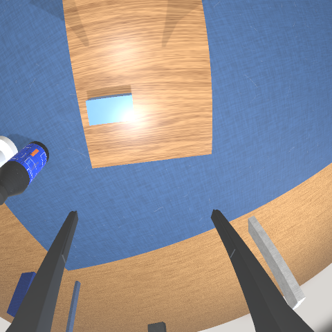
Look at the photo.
Prompt: what depth is the block near (110,109) at
A: 0.83 meters B: 0.29 meters C: 0.41 meters D: 0.59 meters
Response: B

Prompt: what is distance of the spot at (234,60) to the camera
A: 0.34 meters B: 1.15 meters C: 2.13 meters D: 0.63 meters
Response: A

Prompt: i need the depth for the bottle near (18,172)
A: 0.24 meters B: 0.16 meters
Response: A

Prompt: The spot at (93,65) vs the spot at (131,185), which is nearer the lens?
A: the spot at (93,65) B: the spot at (131,185)
Response: A

Prompt: distance camera the spot at (46,40)
A: 0.13 meters B: 0.26 meters C: 0.03 meters D: 0.06 meters
Response: B

Prompt: ok so the spot at (256,136) and the spot at (294,218), which one is further away from the camera in this shot
A: the spot at (256,136) B: the spot at (294,218)
Response: B

